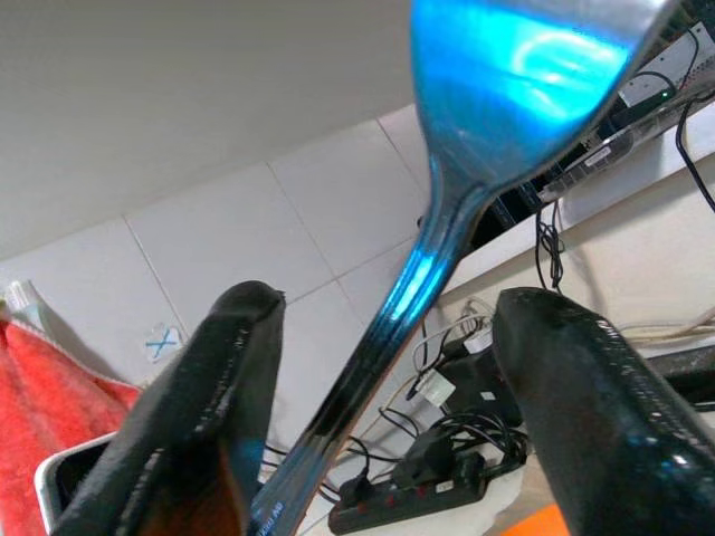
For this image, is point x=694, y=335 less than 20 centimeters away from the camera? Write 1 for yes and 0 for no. 0
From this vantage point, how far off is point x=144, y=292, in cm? The depth is 81.5 centimeters.
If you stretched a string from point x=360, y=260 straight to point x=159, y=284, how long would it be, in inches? My estimate is 15.3 inches.
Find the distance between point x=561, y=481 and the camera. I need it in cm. The depth is 7.3 centimeters.
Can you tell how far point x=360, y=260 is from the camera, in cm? The depth is 92.8 centimeters.
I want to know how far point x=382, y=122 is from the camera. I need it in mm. Depth: 1060 millimeters.
